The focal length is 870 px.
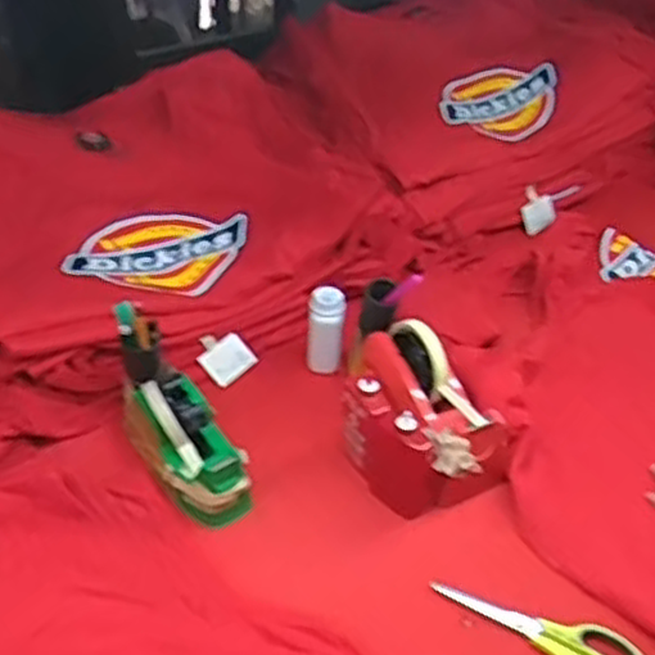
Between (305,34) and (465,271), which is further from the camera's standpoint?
(305,34)

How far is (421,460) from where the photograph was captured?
818mm

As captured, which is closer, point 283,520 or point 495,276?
point 283,520

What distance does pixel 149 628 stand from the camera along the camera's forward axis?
2.353 feet

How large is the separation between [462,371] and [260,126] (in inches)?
16.33

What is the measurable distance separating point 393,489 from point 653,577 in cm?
24.9

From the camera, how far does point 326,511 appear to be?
85.2 centimetres

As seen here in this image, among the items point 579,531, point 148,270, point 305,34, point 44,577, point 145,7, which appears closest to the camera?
point 44,577

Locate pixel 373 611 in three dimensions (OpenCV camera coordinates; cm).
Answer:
(4.0, 24.9, 75.6)

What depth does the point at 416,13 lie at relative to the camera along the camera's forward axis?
4.145 feet

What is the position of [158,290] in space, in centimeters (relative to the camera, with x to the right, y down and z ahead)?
(-18.9, -4.1, 96.8)

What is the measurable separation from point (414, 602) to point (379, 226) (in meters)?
0.462

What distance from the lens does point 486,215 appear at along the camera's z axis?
1.160m

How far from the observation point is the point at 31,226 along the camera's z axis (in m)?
1.003

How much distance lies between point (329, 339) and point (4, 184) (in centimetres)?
43.2

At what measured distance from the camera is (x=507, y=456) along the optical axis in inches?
34.27

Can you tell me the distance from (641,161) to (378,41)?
1.421 feet

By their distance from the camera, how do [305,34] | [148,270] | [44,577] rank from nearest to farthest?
1. [44,577]
2. [148,270]
3. [305,34]

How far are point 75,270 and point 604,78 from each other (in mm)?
776

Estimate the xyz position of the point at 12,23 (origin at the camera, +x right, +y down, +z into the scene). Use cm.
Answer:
(-55.4, -53.4, 152.1)

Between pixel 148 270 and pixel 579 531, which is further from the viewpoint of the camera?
pixel 148 270

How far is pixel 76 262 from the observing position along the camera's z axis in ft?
3.132

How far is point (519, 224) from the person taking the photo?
1.205 m
